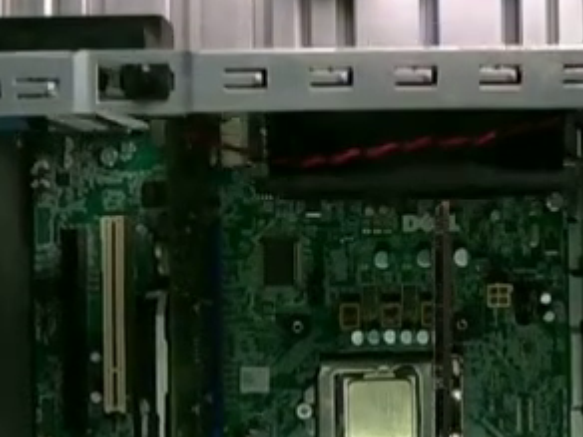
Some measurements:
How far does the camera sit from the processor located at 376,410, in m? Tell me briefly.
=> Somewhere near 0.354 meters.
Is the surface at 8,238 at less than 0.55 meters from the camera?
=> Yes
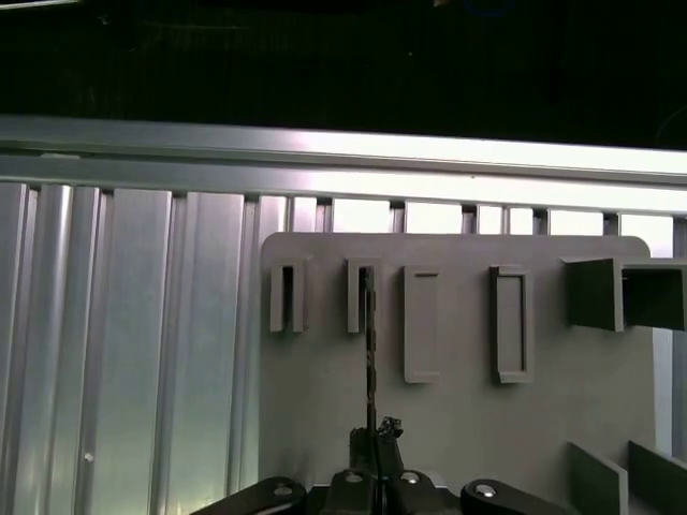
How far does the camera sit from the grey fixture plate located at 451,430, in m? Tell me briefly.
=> Somewhere near 0.221 meters.
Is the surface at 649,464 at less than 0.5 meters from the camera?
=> Yes
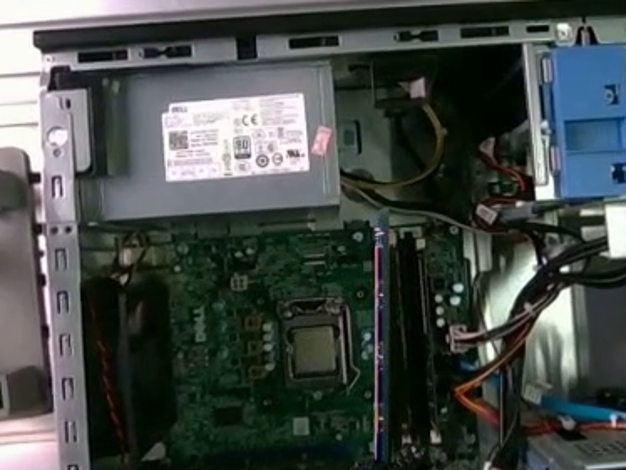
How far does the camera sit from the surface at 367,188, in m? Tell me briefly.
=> Somewhere near 0.482 meters.
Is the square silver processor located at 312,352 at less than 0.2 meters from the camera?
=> No
